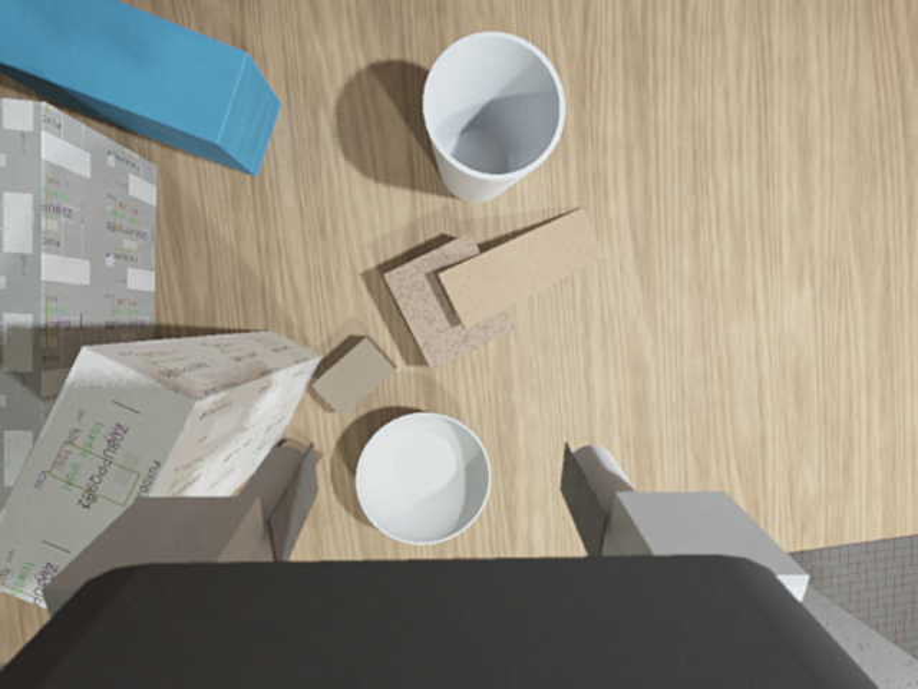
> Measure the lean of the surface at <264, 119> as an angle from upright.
about 0°
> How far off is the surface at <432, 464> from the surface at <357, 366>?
about 11 cm
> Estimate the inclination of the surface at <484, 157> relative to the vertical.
about 90°
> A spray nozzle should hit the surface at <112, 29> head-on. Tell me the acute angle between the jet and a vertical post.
about 0°
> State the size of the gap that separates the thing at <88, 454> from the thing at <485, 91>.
about 17 cm
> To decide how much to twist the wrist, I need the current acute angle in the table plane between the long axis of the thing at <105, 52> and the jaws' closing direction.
about 19°
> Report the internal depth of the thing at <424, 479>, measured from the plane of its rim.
about 4 cm
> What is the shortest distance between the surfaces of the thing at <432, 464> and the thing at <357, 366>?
about 3 cm
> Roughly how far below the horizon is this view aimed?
about 84°
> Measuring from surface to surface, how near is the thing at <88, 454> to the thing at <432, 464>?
about 7 cm
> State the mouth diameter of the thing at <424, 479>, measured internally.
about 11 cm
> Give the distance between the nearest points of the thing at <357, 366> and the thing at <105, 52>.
about 16 cm
